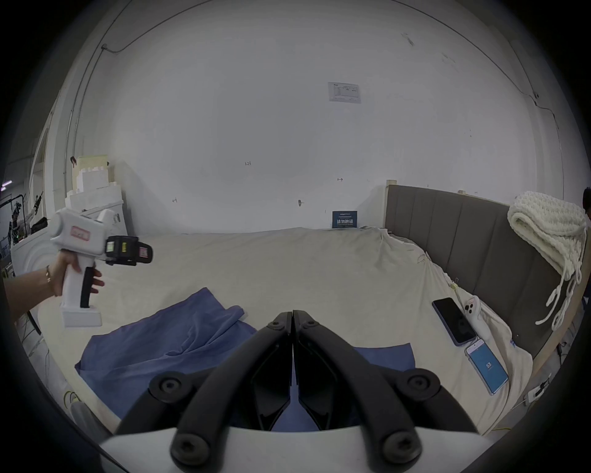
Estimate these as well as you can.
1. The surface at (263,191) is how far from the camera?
about 1131 millimeters
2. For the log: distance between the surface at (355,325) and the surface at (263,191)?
about 992 millimeters
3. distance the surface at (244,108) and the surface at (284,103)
about 272 millimeters
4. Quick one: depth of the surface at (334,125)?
about 984 millimeters
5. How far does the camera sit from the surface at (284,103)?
about 939 millimeters
